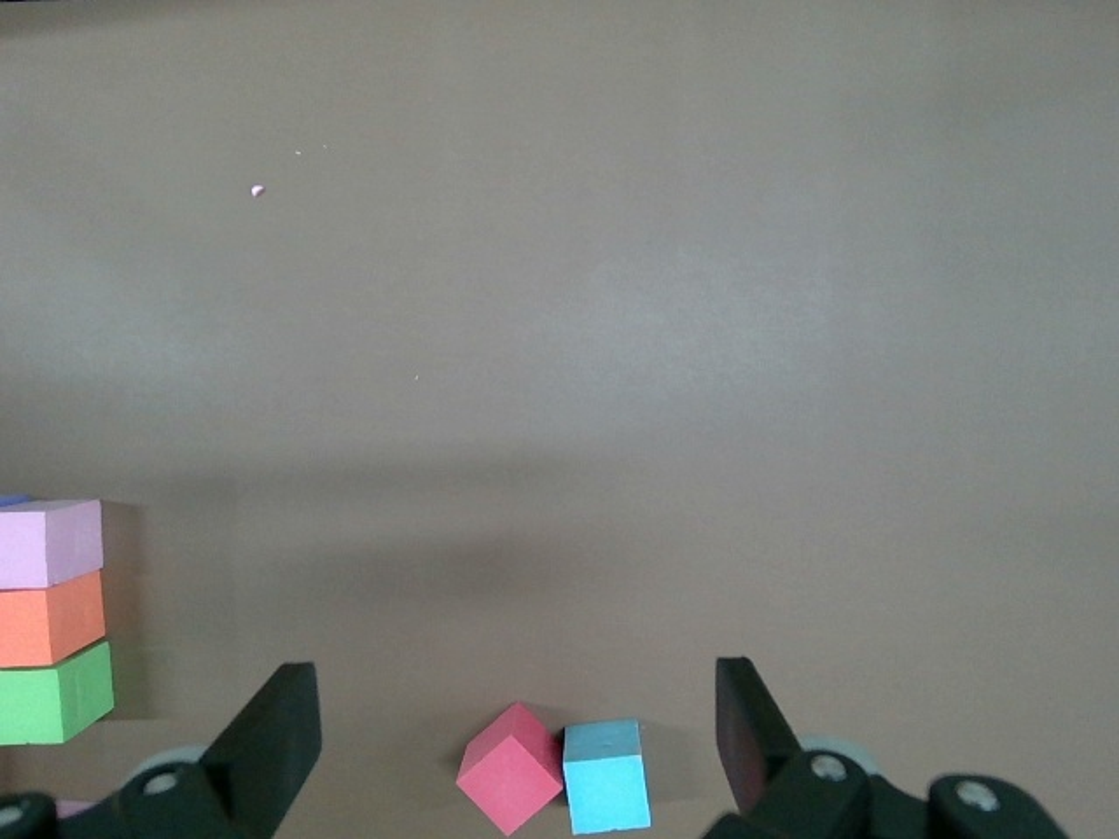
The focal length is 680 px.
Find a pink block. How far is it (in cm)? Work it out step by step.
Pixel: (511, 773)
Endpoints: (476, 802), (550, 734)
Span in pixels = √((550 − 476)² + (802 − 734)²) = 100 px
Actual span ≈ 7.6 cm
Distance = focal length × actual span ÷ span in pixels = 680 × 7.6 ÷ 100 = 51.7 cm
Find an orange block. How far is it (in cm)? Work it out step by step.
Pixel: (48, 624)
Endpoints: (44, 589), (59, 661)
Span in pixels = √((59 − 44)² + (661 − 589)²) = 74 px
Actual span ≈ 5.9 cm
Distance = focal length × actual span ÷ span in pixels = 680 × 5.9 ÷ 74 = 54.2 cm
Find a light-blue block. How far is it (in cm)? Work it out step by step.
Pixel: (604, 764)
Endpoints: (565, 782), (644, 771)
Span in pixels = √((644 − 565)² + (782 − 771)²) = 80 px
Actual span ≈ 6.2 cm
Distance = focal length × actual span ÷ span in pixels = 680 × 6.2 ÷ 80 = 52.7 cm
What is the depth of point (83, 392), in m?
0.57
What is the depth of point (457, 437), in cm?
56.0
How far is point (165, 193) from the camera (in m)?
0.56
